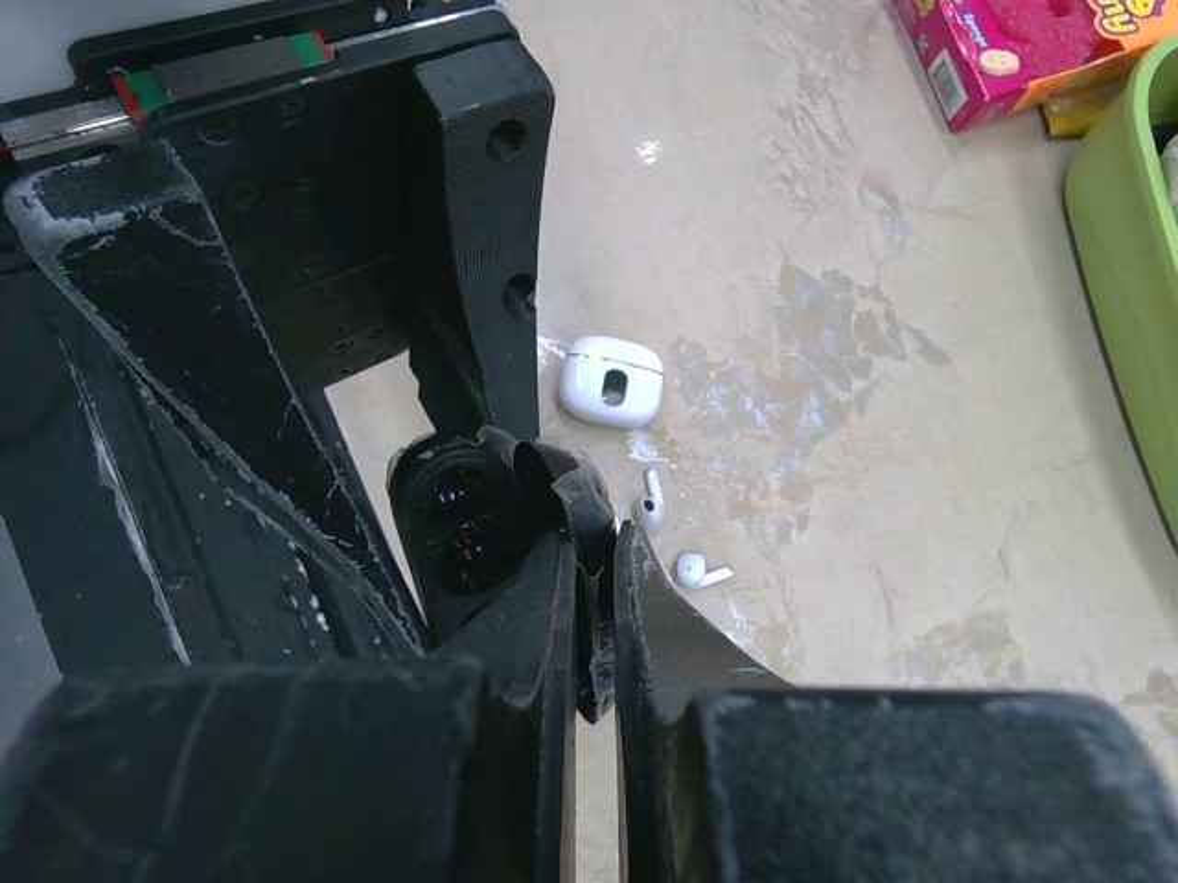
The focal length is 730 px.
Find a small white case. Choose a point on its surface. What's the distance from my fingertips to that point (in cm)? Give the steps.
Where the fingertips would meet: pixel (596, 540), depth ≈ 14.9 cm
Small white case: pixel (612, 378), depth ≈ 36.8 cm
Forward = object depth - fingertip depth = 36.8 - 14.9 = 21.9 cm
Right of the fingertips ≈ 0.6 cm
Down from the fingertips ≈ -5.6 cm
Distance = √(forward² + right² + down²) = √(21.9² + 0.6² + (-5.6)²) = 22.6 cm
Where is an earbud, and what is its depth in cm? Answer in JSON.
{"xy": [692, 574], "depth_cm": 37.5}
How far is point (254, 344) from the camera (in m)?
0.12
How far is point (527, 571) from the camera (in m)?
0.11
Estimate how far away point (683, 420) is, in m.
0.40
